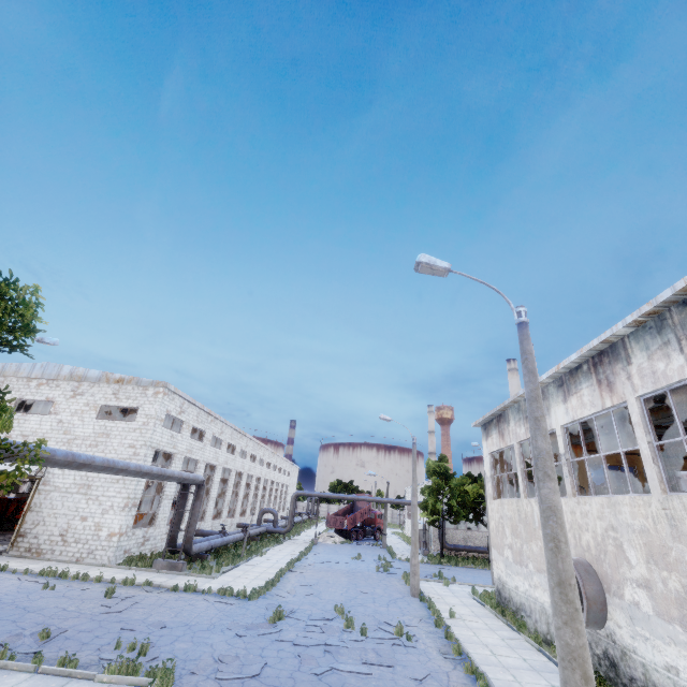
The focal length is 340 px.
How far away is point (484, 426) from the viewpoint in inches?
874

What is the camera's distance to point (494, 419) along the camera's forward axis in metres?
20.7

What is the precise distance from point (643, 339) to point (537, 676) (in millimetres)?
11074

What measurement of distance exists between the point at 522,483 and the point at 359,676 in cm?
1103

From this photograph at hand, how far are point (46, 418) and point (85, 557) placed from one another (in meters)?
10.1

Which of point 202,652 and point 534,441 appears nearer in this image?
point 534,441

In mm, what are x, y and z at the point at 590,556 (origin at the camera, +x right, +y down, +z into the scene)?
(8317, 7163, 11547)

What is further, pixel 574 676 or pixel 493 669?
pixel 493 669

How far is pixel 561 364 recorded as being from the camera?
43.2ft

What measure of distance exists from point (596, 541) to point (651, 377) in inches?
231

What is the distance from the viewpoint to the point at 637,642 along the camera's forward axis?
31.2 ft

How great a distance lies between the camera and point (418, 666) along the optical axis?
10812mm

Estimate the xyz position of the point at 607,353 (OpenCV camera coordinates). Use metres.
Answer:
(8.71, 0.34, 11.36)

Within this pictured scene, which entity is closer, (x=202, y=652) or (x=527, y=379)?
(x=527, y=379)

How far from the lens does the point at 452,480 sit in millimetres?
35594

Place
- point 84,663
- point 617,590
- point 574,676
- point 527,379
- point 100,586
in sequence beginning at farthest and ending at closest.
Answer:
point 100,586
point 617,590
point 84,663
point 527,379
point 574,676

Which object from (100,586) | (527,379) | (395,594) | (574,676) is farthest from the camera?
(395,594)

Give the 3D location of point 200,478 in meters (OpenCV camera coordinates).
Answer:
(-9.03, 8.49, 21.66)

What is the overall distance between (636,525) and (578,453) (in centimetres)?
853

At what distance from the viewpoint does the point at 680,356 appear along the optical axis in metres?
8.72

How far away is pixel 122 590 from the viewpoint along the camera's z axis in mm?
15883

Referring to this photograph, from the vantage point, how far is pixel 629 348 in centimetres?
1041

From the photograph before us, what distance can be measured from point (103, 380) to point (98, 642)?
18.7 m
